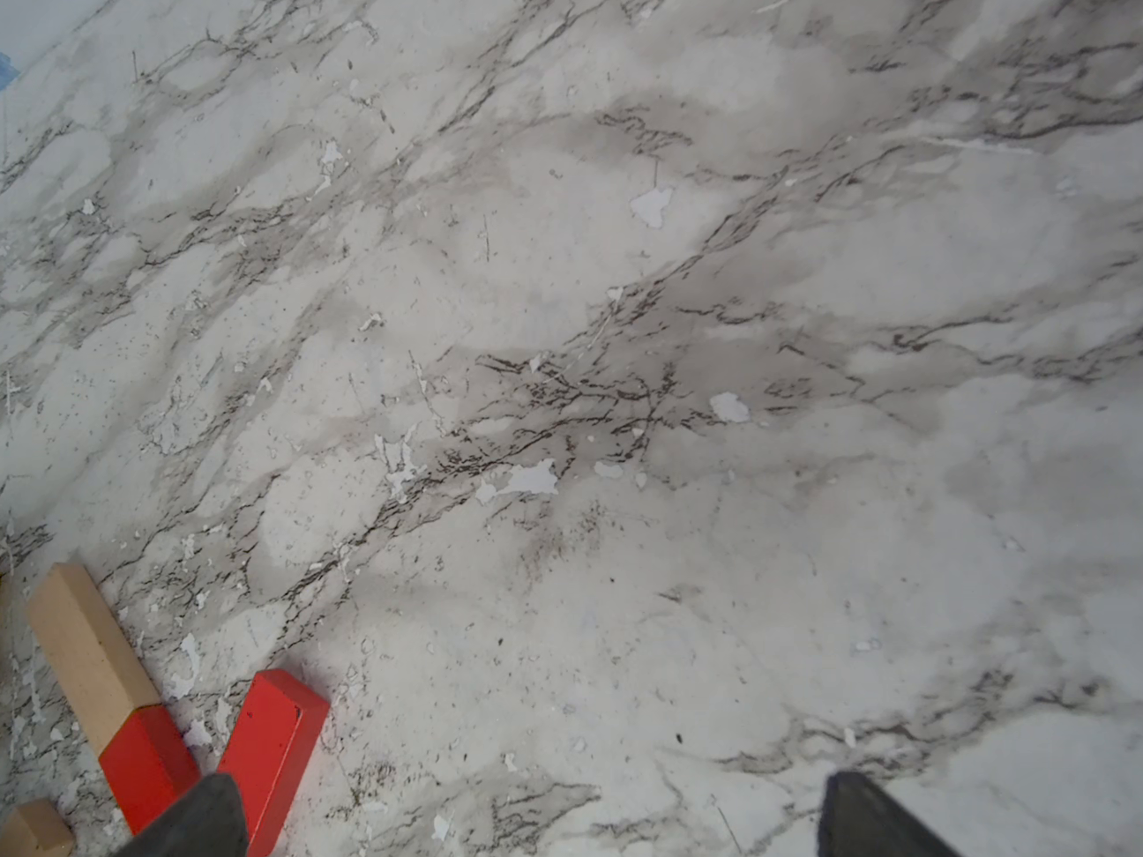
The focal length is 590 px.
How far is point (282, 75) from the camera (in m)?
0.315
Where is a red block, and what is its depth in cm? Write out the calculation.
Position in the image: (279, 723)
Endpoints: (226, 750), (299, 781)
Apparent size = √((299 − 226)² + (781 − 750)²) = 79 px
Physical size ≈ 3.1 cm
Depth = focal length × physical size / apparent size = 590 × 3.1 / 79 = 23.2 cm
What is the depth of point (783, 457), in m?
0.194
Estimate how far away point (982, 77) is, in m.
0.193
